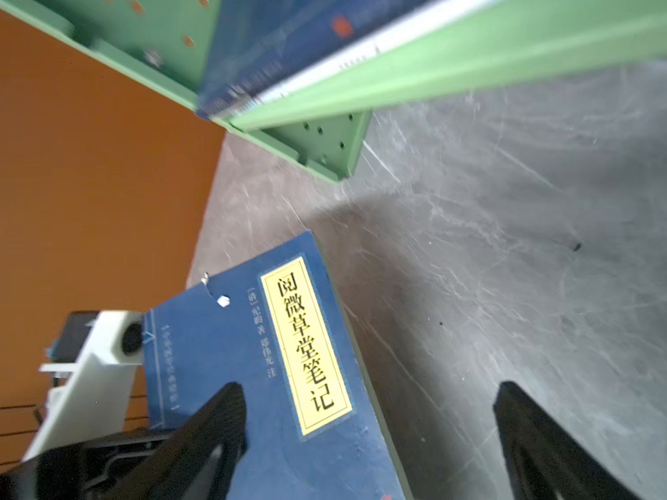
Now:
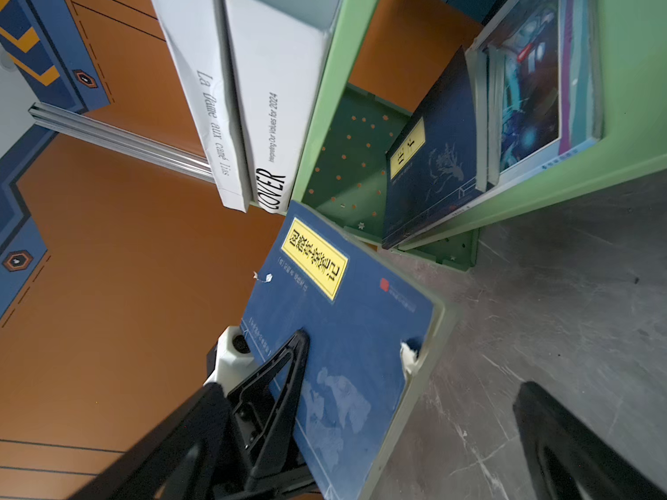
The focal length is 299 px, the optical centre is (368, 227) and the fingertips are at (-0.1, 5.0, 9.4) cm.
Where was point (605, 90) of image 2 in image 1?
out of view
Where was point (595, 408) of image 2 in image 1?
[475, 404]
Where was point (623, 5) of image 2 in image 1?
out of view
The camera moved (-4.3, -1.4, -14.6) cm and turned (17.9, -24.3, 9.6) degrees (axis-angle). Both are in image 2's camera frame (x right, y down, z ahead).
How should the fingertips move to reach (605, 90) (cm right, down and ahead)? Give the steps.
Same point in image 1: out of view, so can't triangulate
Depth: about 17.0 cm
Right of the camera: about 13.5 cm
Down from the camera: about -7.3 cm
From the fingertips = (right, down, depth) - fingertips = (13.5, -7.3, 17.0) - (-0.1, 5.0, 9.4) = (13.6, -12.3, 7.6) cm
Is that point where the fingertips would close? no
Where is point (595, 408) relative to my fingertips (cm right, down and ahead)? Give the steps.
Same point in image 1: (475, 404)
Lens distortion: small
Without the rotation = (475, 404) rotated by (-17.9, 24.3, -9.6) degrees = (820, 640)
Parallax in y = 640 - 408 = 232 px
Pixels from centre = 640 - 227 = 413 px
Depth = (focal length * move down - pixels from centre * move ahead) / parallax = (299 * (-1.4) - 413 * (-14.6)) / 232 = (-418.6 - (-6029.8)) / 232 = 5611.2 / 232 = 24.2 cm
Right of the camera: about 18.5 cm
Down from the camera: about 13.8 cm
From the fingertips = (right, down, depth) - fingertips = (18.5, 13.8, 24.2) - (-0.1, 5.0, 9.4) = (18.6, 8.8, 14.8) cm
Is that point where the fingertips would close? no
